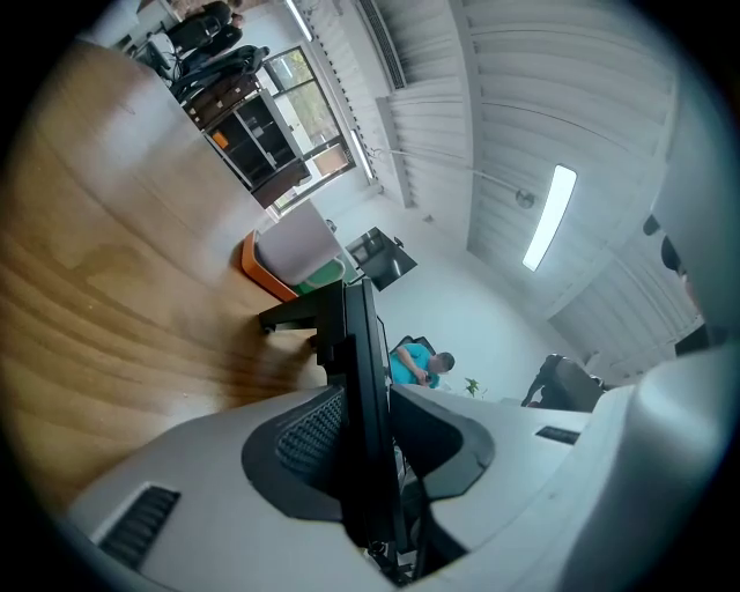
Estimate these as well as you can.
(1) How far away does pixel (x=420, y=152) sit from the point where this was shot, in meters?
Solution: 2.391 m
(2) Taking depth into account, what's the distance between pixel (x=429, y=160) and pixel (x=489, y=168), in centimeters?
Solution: 108.3 cm
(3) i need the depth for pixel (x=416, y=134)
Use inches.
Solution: 84.5 in
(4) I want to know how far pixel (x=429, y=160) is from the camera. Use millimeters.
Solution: 2371 mm
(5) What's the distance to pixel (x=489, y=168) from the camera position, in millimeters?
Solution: 1647 mm
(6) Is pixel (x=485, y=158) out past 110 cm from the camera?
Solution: Yes
